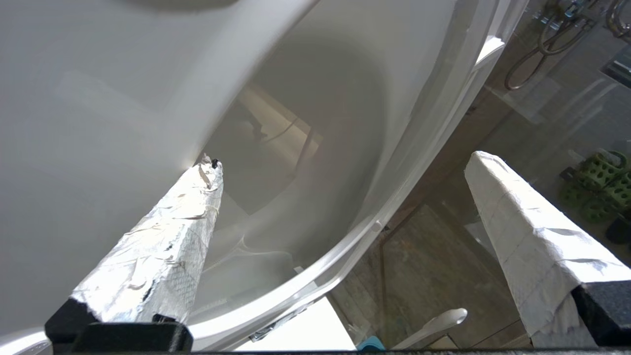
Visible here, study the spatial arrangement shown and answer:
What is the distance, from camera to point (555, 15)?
2.962 ft

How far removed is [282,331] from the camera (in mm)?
437

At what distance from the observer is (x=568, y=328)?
73 mm

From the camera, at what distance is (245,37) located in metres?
0.11

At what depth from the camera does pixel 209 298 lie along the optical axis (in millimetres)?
289

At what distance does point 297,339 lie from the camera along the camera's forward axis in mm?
441

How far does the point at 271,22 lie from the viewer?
4.45 inches

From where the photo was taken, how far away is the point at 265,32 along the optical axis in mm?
114

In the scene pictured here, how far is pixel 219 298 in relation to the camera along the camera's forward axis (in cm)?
29.9
